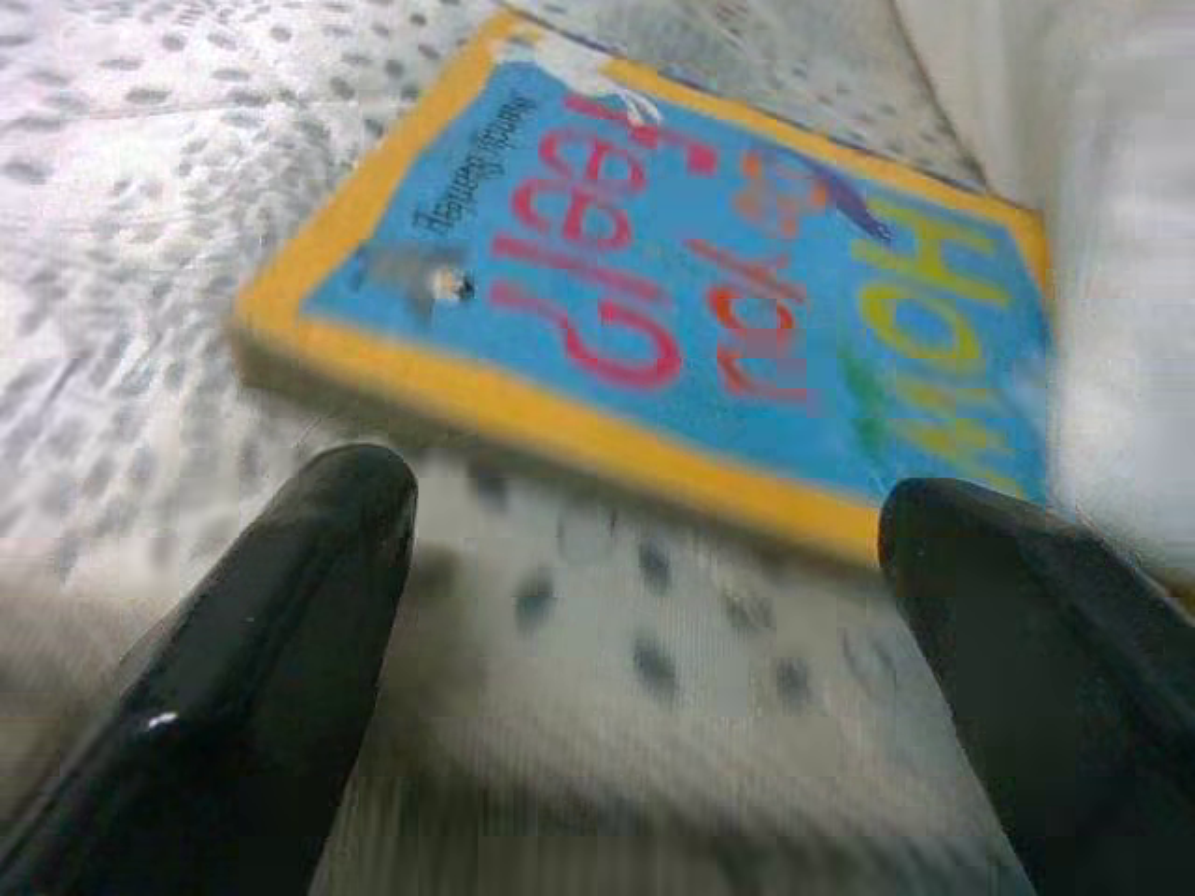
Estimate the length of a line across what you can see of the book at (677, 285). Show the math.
Actual span ≈ 15.3 cm
Opposite edges: (343, 183), (1039, 397)
Apparent span = √((1039 - 343)² + (397 - 183)²) = 728 px
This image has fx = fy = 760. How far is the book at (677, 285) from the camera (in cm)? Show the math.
Distance = focal length × actual span / apparent span = 760 × 15.3 / 728 = 16.0 cm
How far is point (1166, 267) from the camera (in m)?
0.120
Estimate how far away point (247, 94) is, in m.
0.181
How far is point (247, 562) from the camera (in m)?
0.070
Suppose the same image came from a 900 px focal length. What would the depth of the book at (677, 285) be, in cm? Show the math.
Distance = focal length × actual span / apparent span = 900 × 15.3 / 728 = 18.9 cm
